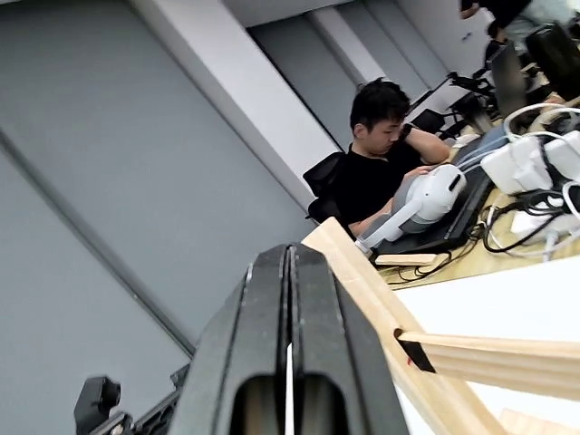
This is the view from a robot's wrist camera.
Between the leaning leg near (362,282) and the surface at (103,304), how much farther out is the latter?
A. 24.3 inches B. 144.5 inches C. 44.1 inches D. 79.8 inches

C

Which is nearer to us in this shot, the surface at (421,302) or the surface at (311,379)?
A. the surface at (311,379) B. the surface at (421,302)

A

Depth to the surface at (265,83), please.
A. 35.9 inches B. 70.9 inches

B

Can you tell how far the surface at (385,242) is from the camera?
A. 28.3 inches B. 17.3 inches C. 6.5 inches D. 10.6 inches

A

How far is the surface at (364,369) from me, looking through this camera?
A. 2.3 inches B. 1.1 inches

A

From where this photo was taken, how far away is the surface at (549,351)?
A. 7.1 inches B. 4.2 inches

B

